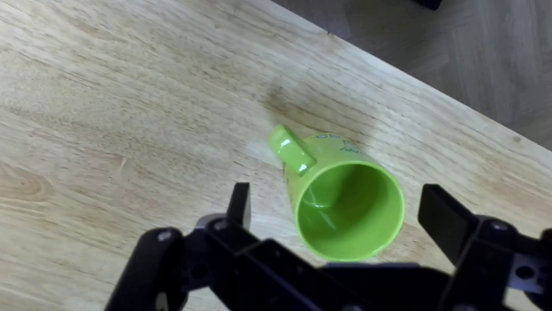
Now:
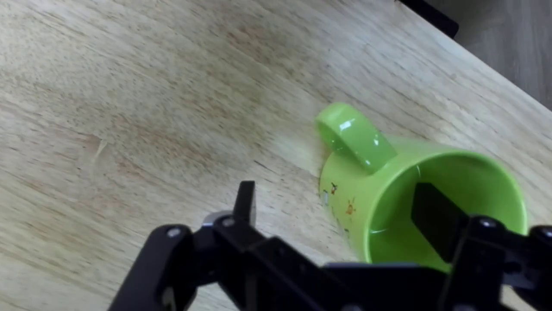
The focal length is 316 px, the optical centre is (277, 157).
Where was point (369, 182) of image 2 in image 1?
[300, 180]
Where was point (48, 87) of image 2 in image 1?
[81, 123]
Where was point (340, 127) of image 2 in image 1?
[281, 144]
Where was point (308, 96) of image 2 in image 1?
[268, 112]
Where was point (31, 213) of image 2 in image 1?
[83, 210]
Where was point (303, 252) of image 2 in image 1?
[277, 223]
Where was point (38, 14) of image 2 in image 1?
[67, 74]
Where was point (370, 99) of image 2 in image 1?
[316, 109]
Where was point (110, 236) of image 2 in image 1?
[138, 221]
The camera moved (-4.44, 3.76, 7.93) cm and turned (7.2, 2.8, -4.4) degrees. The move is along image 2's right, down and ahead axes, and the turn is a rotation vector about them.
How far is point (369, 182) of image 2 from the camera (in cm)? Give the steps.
In image 1: (300, 180)
Lens distortion: small
With the camera's turn undone = (300, 180) rotated by (-7.2, -2.8, 4.4) degrees = (281, 222)
Parallax in x = 281 - 369 = -88 px
Pixels from centre = 281 - 277 = 4 px
Depth = (focal length * move right - pixels from centre * move ahead) / parallax = (316 * (-4.44) - 4 * 7.93) / (-88) = (-1403.04 - 31.72) / (-88) = -1434.76 / (-88) = 16.3 cm
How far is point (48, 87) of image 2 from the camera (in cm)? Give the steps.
In image 1: (81, 123)
Lens distortion: small
With the camera's turn undone = (81, 123) rotated by (-7.2, -2.8, 4.4) degrees = (63, 146)
Parallax in y = 146 - 87 = 59 px
Pixels from centre = 146 - 157 = -11 px
Depth = (focal length * move down - pixels from centre * move ahead) / parallax = (316 * 3.76 - (-11) * 7.93) / 59 = (1188.16 - (-87.23)) / 59 = 1275.39 / 59 = 21.6 cm
